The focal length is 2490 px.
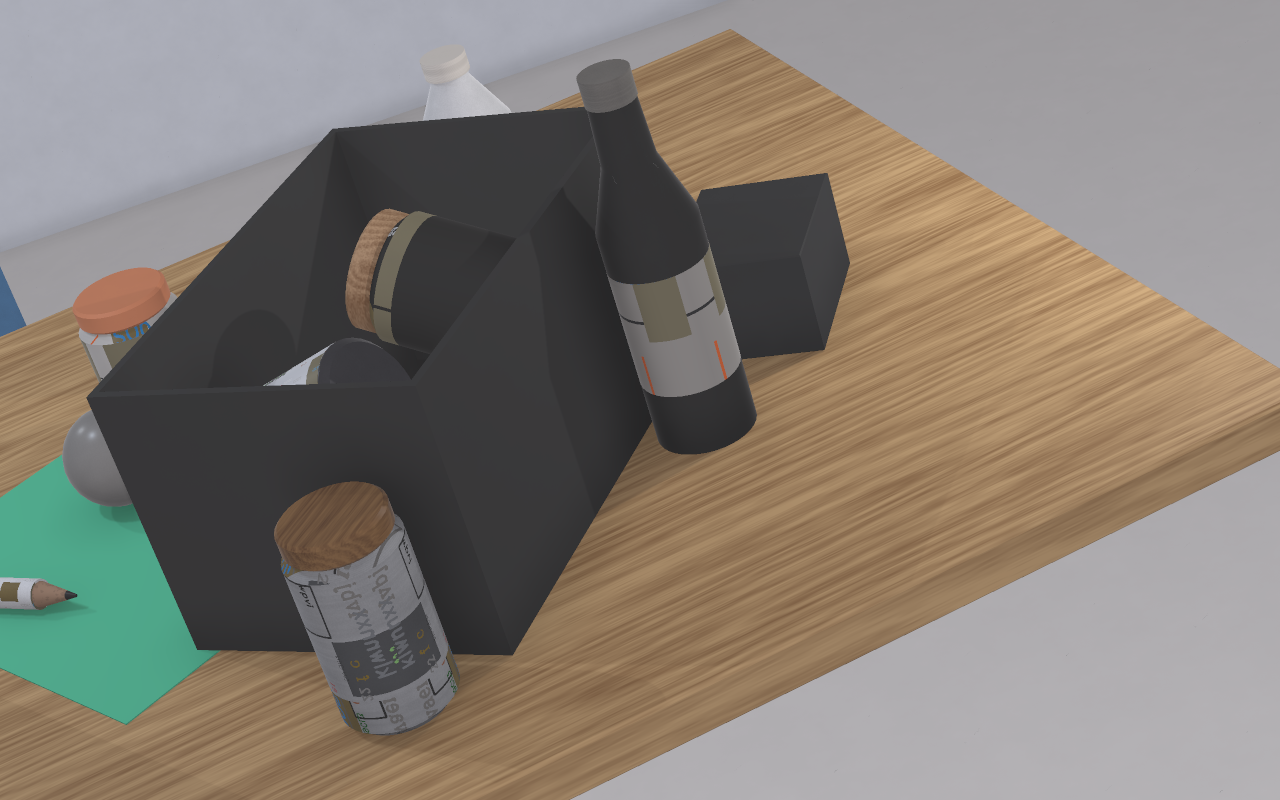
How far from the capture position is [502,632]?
1.303 m

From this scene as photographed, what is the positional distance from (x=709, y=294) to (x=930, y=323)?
16.7 centimetres

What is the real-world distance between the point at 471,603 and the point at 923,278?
1.312 ft

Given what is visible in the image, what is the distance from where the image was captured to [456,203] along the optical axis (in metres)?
1.532

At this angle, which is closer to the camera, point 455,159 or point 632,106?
point 632,106

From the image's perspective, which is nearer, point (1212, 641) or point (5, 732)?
point (5, 732)

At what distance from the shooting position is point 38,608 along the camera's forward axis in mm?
1472

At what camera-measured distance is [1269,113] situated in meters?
3.401

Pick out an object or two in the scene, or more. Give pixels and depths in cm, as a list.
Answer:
- bottle (663, 276): 137.4 cm

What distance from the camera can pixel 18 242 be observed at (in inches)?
163.85

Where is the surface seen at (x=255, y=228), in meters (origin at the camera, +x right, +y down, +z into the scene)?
(-0.224, -0.100, 1.451)

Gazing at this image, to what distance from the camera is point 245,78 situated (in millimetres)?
4128

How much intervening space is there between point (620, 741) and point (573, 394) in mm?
227

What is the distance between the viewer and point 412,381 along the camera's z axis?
1.231 metres

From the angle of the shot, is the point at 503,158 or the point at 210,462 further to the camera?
the point at 503,158

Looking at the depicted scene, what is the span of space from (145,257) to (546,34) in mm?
779

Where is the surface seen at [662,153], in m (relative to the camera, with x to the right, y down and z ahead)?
(0.016, -0.178, 1.796)

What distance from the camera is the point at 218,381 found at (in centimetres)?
141.2
